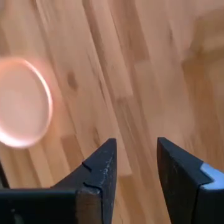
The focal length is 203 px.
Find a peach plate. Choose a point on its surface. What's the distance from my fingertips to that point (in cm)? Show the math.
Where the fingertips would meet: at (137, 146), depth ≈ 10.9 cm
Peach plate: at (15, 102), depth ≈ 43.3 cm
Forward = object depth − fingertip depth = 43.3 − 10.9 = 32.4 cm
Right of the fingertips ≈ -23.2 cm
Down from the fingertips ≈ -4.0 cm
Total distance = √(forward² + right² + down²) = √(32.4² + (-23.2)² + (-4.0)²) = 40.0 cm
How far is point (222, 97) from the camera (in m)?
0.315
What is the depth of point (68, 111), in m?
0.400
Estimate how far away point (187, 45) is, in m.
0.316
